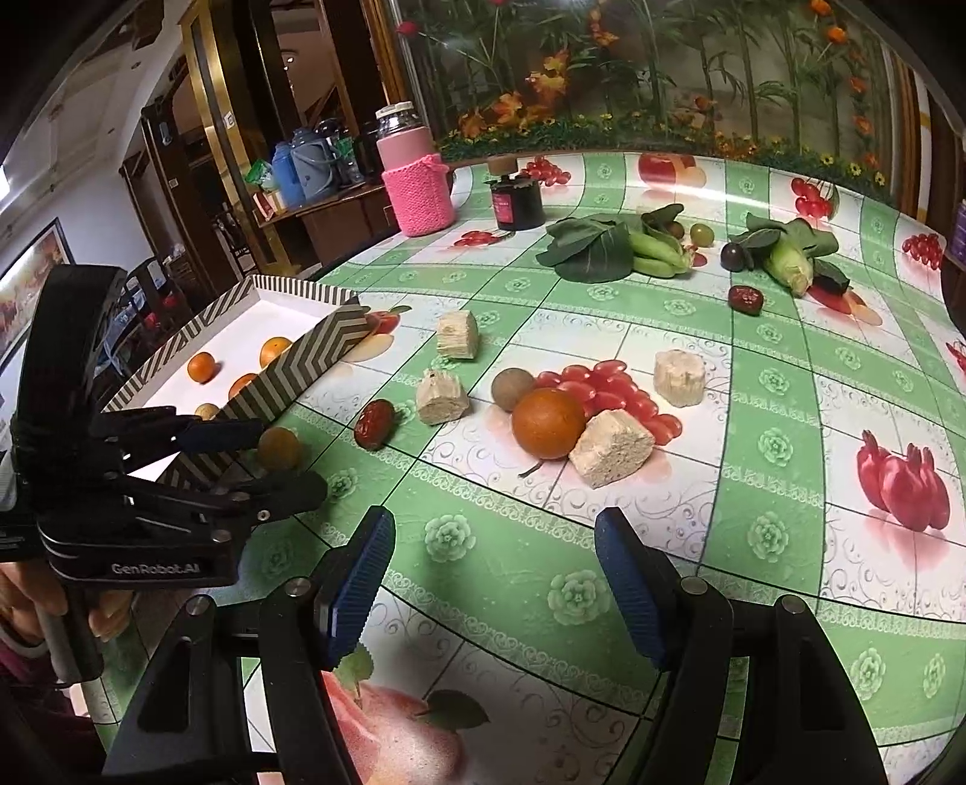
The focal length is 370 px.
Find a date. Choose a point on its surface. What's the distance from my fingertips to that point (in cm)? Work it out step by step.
Where the fingertips would meet: pixel (495, 518), depth ≈ 12.9 cm
Date: pixel (377, 421), depth ≈ 18.1 cm
Forward = object depth - fingertip depth = 18.1 - 12.9 = 5.2 cm
Right of the fingertips ≈ -5.9 cm
Down from the fingertips ≈ -3.4 cm
Straight-line distance = √(forward² + right² + down²) = √(5.2² + (-5.9)² + (-3.4)²) = 8.6 cm
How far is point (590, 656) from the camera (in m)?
0.102
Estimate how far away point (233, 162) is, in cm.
131.2
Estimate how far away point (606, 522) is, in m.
0.104
